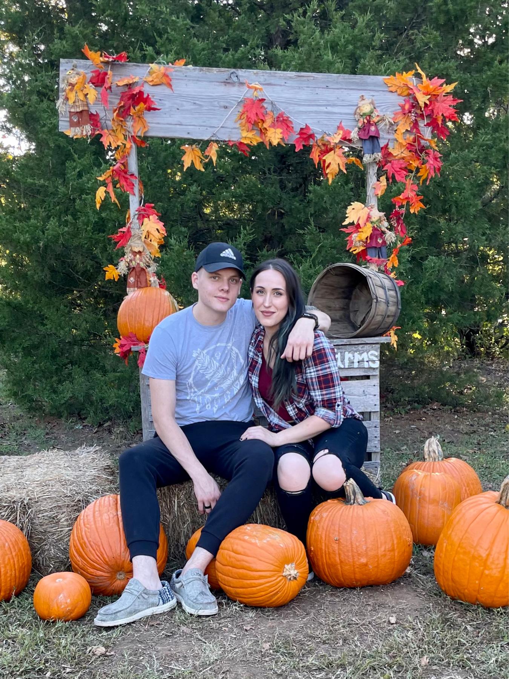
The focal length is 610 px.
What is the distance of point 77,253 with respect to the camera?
16.8 ft

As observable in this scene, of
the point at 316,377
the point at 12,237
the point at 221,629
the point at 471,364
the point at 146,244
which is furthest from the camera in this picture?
the point at 471,364

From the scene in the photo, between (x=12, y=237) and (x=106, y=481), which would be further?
(x=12, y=237)

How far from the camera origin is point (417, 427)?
554 cm

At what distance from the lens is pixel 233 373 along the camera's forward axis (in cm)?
278

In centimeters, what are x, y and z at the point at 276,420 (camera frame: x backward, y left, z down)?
(-275, -10, 36)

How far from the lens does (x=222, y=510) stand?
94.4 inches

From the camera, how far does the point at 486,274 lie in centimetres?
541

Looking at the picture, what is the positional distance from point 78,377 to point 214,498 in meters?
3.14

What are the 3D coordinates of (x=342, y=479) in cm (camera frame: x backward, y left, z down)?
(-252, -37, 58)

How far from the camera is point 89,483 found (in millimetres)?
2854

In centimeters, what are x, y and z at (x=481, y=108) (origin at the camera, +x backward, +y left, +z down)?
(-534, -200, -203)

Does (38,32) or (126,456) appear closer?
(126,456)

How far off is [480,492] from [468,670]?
1.28 meters

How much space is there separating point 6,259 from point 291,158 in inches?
105

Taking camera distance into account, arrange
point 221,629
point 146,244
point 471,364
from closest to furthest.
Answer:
point 221,629
point 146,244
point 471,364

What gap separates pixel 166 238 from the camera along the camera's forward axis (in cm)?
523

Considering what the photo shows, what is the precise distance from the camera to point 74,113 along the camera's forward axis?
347cm

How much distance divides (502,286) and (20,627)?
489cm

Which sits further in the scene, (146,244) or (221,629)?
(146,244)

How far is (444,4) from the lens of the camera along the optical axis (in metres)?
5.34

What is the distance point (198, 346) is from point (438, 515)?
135 centimetres

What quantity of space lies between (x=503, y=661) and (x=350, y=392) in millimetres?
1680
